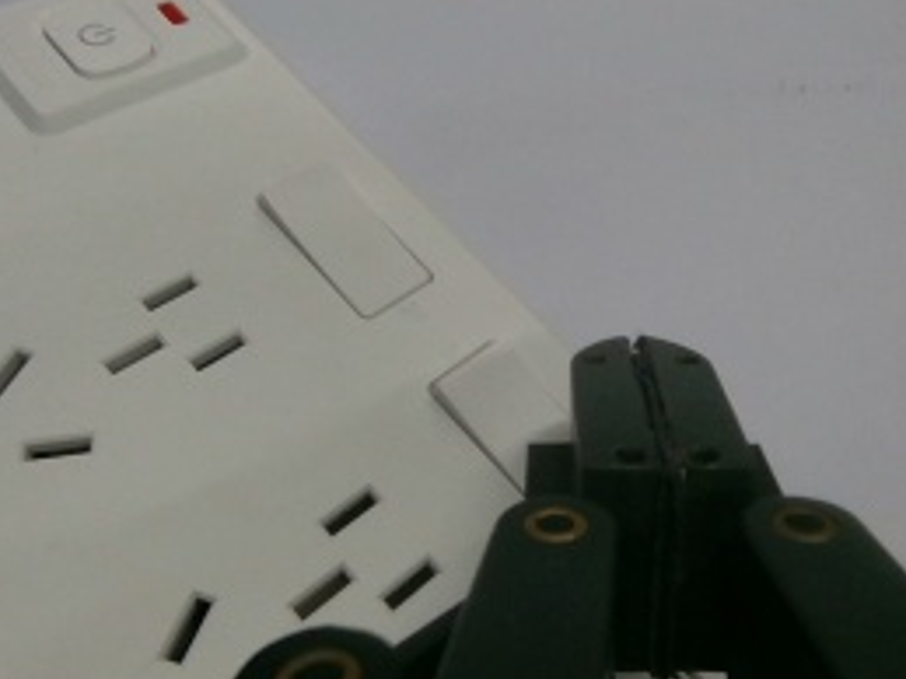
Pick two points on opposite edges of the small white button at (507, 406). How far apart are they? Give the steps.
Real span ~ 1.4 cm
Edge pixels: (474, 440), (536, 378)
Apparent span = sqrt((536 - 474)**2 + (440 - 378)**2) = 88 px
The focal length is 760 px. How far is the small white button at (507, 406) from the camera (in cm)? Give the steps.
Distance = focal length * real span / apparent span = 760 * 1.4 / 88 = 12.1 cm
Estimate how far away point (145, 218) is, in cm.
11.8
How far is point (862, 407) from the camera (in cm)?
15.8
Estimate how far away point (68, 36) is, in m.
0.129
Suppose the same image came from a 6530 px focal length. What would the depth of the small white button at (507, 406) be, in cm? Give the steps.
Distance = focal length * real span / apparent span = 6530 * 1.4 / 88 = 103.9 cm
